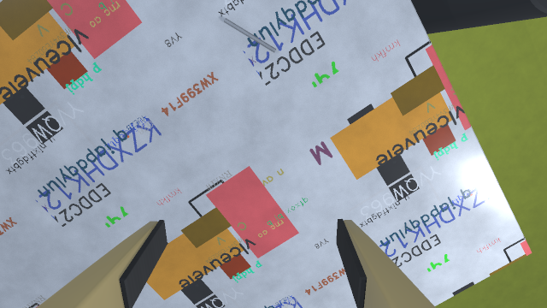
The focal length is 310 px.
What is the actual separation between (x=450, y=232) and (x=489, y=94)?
1.193 metres

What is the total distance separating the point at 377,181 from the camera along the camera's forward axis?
400 mm

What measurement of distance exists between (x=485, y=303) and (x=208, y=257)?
1.864 m

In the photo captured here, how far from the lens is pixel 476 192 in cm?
41.2

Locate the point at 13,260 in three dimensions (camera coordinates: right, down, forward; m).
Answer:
(-0.336, 0.137, 0.405)

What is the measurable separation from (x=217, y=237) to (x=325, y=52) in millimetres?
264

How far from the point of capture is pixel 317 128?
0.375 m

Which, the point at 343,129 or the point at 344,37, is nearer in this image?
the point at 344,37

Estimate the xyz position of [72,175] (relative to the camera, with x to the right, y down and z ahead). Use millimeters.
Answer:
(-241, 26, 376)

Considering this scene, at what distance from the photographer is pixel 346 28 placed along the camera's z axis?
34.5 cm

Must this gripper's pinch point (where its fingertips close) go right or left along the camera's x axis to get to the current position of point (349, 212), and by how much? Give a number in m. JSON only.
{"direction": "right", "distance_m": 0.108}

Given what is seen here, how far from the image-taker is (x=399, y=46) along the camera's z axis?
0.353 metres

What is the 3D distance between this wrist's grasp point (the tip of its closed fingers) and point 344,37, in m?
0.284

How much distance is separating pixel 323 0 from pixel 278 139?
0.160m

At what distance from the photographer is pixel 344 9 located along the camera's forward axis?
0.339 meters

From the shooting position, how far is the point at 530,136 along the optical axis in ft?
4.608

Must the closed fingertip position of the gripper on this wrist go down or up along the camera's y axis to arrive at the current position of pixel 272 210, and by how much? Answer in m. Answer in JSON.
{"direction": "down", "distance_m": 0.040}

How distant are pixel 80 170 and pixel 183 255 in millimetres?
164

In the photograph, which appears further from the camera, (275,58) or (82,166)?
(82,166)

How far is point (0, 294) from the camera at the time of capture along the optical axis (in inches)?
16.46

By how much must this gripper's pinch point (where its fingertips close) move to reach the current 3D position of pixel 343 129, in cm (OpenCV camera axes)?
(9.4, -6.1, 24.8)

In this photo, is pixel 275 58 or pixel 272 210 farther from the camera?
pixel 272 210

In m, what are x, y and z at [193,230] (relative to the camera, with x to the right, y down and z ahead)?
(-0.103, 0.098, 0.406)

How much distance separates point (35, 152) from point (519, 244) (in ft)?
2.098

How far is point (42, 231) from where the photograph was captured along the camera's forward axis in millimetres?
395
